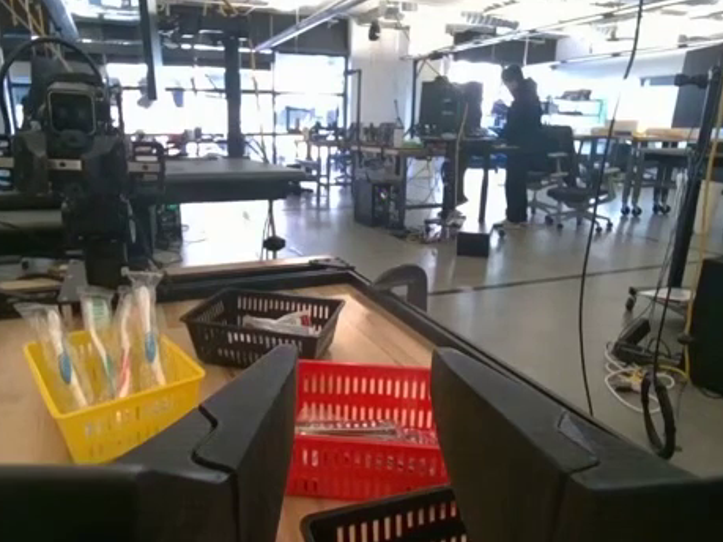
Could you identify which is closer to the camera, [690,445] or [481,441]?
[481,441]

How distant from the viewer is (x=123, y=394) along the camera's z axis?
15.91 inches

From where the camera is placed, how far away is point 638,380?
2.215 metres

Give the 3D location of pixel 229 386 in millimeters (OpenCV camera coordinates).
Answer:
(-21, 19, 81)

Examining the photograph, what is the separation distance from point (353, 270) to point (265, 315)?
0.257m

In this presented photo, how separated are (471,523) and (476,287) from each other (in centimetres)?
338.1

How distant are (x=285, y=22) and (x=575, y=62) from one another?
2.685m

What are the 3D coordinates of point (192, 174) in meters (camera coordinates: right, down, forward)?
(-0.374, -0.214, 1.112)

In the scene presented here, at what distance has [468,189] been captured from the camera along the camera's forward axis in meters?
4.954

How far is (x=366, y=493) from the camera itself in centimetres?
34.9

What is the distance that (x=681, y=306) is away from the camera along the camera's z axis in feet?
8.144

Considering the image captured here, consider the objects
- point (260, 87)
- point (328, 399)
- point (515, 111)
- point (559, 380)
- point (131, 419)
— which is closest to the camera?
point (131, 419)

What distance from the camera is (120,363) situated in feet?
1.427

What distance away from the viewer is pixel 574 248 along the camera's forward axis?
4502 mm

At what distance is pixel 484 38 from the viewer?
191.89 inches

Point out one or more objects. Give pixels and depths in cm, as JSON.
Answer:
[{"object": "yellow basket", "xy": [114, 404], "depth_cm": 36.0}, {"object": "red basket", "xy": [355, 424], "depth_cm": 42.6}]

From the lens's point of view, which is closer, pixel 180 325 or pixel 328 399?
pixel 328 399

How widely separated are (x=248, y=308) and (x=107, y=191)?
20.6cm
